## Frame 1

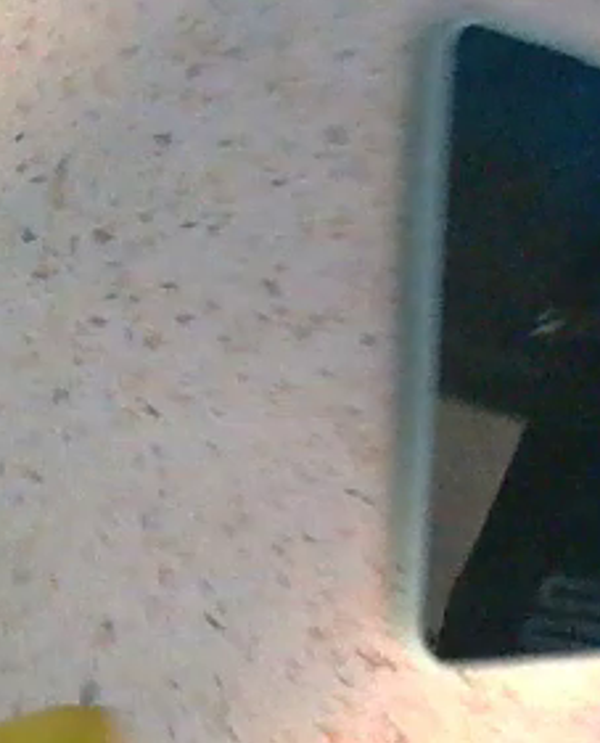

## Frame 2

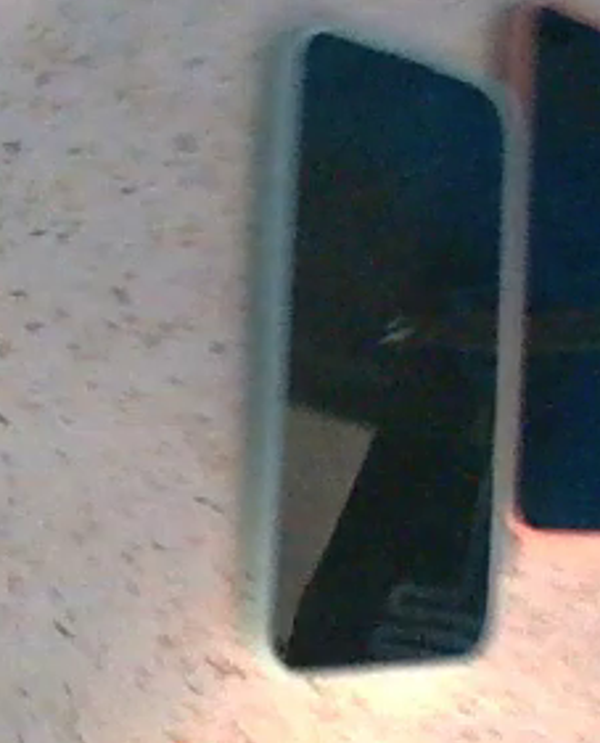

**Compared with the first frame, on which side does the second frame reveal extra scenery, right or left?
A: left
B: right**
B

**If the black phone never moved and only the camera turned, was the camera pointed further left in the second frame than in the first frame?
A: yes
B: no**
B

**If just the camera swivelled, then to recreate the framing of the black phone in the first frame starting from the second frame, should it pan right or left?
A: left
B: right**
A

